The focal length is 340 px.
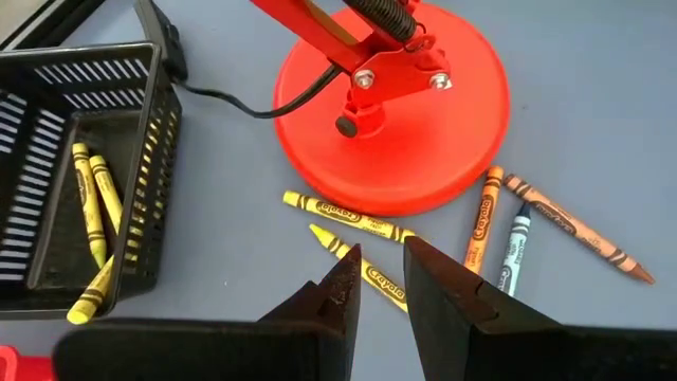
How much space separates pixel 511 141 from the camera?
217 millimetres

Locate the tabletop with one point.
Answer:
(592,116)

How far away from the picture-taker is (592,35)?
23.4 cm

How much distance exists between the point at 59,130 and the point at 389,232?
0.792 ft

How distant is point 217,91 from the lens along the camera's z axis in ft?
0.78

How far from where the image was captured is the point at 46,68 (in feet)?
0.71

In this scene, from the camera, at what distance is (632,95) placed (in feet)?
0.72

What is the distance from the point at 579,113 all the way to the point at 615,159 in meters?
0.04

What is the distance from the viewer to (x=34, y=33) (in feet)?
0.87

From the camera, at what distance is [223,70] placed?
0.26m

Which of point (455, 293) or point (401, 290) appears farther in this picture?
point (401, 290)

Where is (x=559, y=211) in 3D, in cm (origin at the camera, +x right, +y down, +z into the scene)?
(12.6, 1.0, 19.6)

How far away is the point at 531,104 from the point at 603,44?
6.9 centimetres

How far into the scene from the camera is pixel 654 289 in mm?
185

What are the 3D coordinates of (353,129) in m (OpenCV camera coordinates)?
(0.007, -0.035, 0.186)

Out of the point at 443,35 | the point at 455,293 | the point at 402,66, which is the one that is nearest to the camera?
the point at 455,293

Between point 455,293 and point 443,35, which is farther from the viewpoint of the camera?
point 443,35

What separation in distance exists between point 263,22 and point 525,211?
9.05 inches
